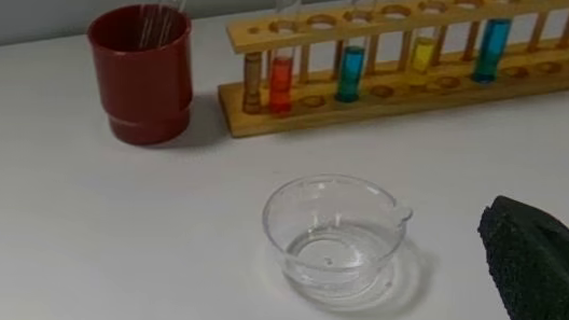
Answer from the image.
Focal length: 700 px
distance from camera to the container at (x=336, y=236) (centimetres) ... 47.9
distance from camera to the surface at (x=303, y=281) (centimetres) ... 44.7
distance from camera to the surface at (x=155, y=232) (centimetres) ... 47.9
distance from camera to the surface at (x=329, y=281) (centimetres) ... 44.7
